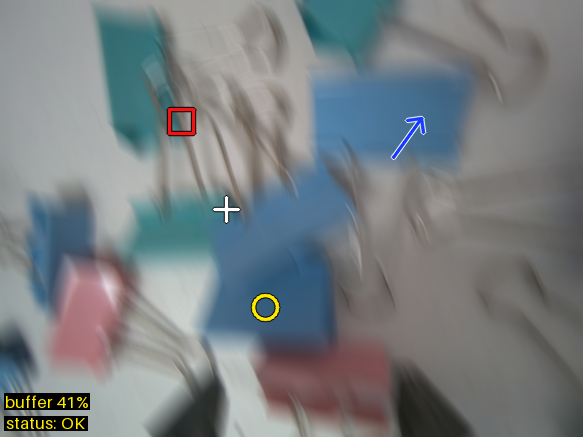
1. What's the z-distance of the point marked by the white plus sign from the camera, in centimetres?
10.6
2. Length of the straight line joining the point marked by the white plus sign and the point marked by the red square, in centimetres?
4.2
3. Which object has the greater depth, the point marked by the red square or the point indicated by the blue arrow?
point marked by the red square
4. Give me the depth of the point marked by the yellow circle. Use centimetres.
9.3
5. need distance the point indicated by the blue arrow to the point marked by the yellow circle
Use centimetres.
7.9
